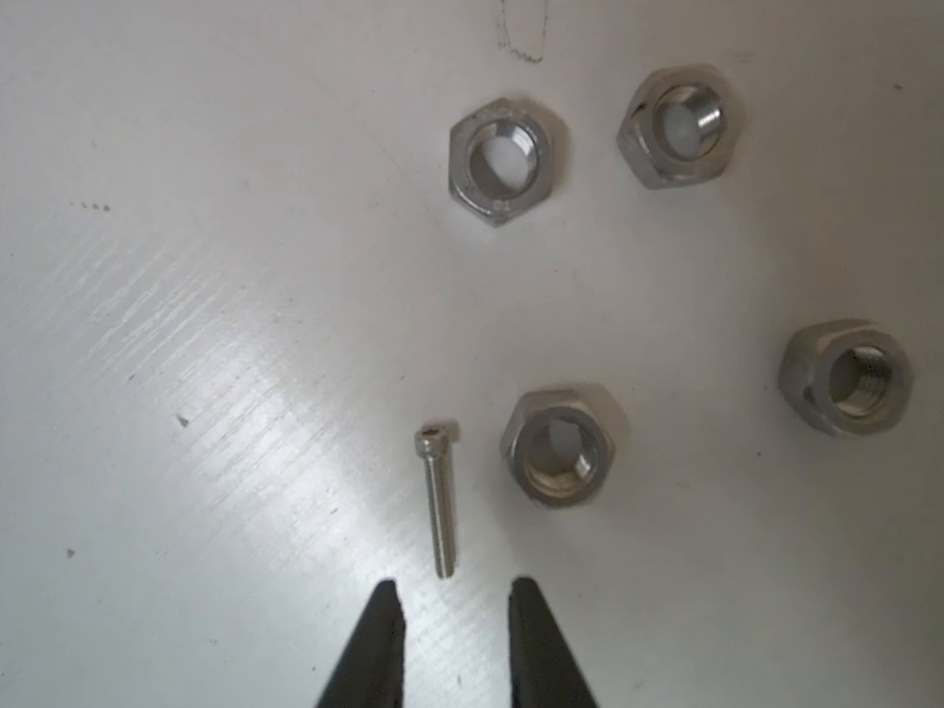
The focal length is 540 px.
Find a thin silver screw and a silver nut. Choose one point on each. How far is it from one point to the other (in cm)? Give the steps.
Thin silver screw: pixel (431, 438), depth ≈ 12.9 cm
Silver nut: pixel (845, 371), depth ≈ 13.3 cm
Difference in the image plane ≈ 10.3 cm
Depth difference = 13.3 - 12.9 = 0.4 cm
Total distance = √(difference in the image plane² + depth difference²) = √(10.3² + 0.4²) = 10.3 cm
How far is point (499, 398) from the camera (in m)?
0.134
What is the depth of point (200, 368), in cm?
13.4
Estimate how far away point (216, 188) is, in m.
0.132
